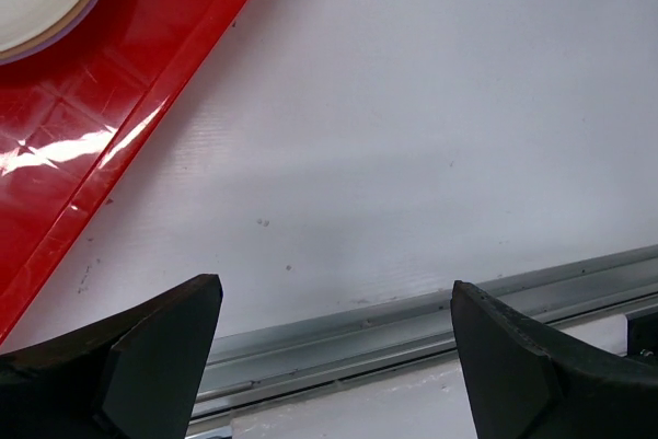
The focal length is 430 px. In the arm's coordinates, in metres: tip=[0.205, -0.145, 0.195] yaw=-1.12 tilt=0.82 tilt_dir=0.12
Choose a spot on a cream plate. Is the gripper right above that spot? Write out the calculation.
Cream plate: pixel (33, 6)
Going straight down, the gripper lands at: (263, 234)
Offset right in the image ≈ -0.124 m
Offset up in the image ≈ 0.129 m
Image right, in the arm's axes = (cos(yaw), sin(yaw)) = (cos(-1.12), sin(-1.12)) = (0.436, -0.900)
Image up, in the arm's axes = (-sin(yaw), cos(yaw)) = (0.900, 0.436)
Move = offset right × image right + offset up × image up = -0.124 × (0.436, -0.900) + 0.129 × (0.900, 0.436) = (0.062, 0.168) m
Goal = tip + move = (0.205, -0.145) + (0.062, 0.168) = (0.267, 0.023) m
Length of the move = √(0.062² + 0.168²) = 0.179 m
Lined up (within 0.02 m)? 0.179 ≥ 0.02, so no
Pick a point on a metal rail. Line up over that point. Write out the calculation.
Metal rail: pixel (438, 312)
Going straight down, the gripper lands at: (263, 234)
Offset right in the image ≈ 0.153 m
Offset up in the image ≈ -0.075 m
Image right, in the arm's axes = (cos(yaw), sin(yaw)) = (cos(-1.12), sin(-1.12)) = (0.436, -0.900)
Image up, in the arm's axes = (-sin(yaw), cos(yaw)) = (0.900, 0.436)
Move = offset right × image right + offset up × image up = 0.153 × (0.436, -0.900) + (-0.075) × (0.900, 0.436) = (-0.001, -0.170) m
Goal = tip + move = (0.205, -0.145) + (-0.001, -0.170) = (0.204, -0.315) m
Length of the move = √((-0.001)² + (-0.170)²) = 0.170 m
Lined up before moving (within 0.02 m)? 0.170 ≥ 0.02, so no
